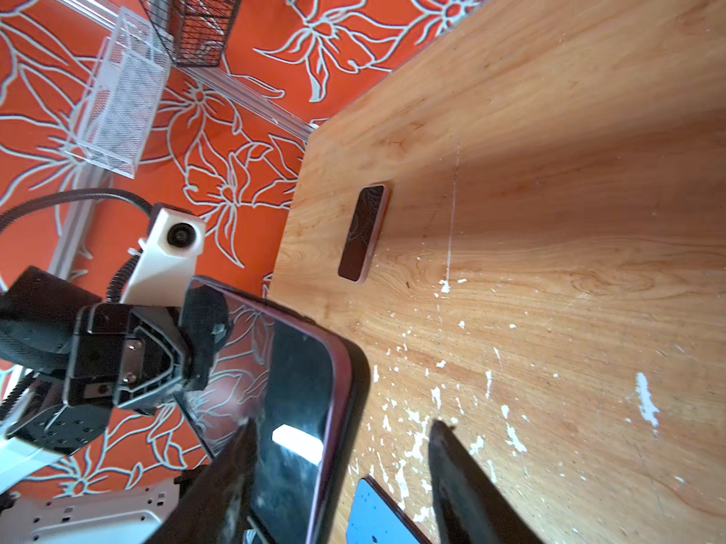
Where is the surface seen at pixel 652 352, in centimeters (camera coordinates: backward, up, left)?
(-20.8, -4.7, -18.2)

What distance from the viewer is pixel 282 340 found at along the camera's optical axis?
11.4cm

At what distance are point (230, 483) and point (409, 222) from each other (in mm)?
375

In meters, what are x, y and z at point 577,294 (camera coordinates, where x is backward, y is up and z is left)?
(-0.247, -0.016, -0.164)

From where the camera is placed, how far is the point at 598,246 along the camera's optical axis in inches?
9.60

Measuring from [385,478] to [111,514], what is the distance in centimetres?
36.5

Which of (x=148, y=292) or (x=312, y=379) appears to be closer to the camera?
(x=312, y=379)

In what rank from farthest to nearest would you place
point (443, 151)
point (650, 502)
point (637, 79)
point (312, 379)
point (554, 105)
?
point (443, 151), point (554, 105), point (637, 79), point (650, 502), point (312, 379)

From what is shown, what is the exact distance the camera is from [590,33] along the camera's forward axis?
0.949 ft

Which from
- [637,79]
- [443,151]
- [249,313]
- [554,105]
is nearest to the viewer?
[249,313]

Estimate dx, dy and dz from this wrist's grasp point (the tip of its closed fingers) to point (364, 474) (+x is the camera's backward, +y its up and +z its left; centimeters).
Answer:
(-27.5, -17.7, -0.8)

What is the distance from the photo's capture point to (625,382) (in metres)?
0.214

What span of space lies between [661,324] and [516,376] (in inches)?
3.91

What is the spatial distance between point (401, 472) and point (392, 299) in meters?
0.181

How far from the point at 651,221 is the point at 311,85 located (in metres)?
0.681

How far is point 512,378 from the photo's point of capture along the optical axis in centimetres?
26.8

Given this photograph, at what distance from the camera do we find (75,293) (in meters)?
0.252

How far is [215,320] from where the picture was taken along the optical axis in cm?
16.3

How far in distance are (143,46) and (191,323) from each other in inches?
28.03

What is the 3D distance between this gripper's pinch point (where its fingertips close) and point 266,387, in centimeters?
3.8

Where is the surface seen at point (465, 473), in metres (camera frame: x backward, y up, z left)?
(-0.073, -0.043, -0.023)

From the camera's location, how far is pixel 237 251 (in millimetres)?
790

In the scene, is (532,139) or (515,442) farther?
(532,139)

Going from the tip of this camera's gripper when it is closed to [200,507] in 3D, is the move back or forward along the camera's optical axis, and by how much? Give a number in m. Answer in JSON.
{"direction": "back", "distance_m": 0.034}

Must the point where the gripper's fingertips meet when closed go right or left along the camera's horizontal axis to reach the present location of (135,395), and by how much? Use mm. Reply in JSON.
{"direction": "left", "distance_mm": 146}

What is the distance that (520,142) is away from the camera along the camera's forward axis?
317 mm

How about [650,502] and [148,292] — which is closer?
[650,502]
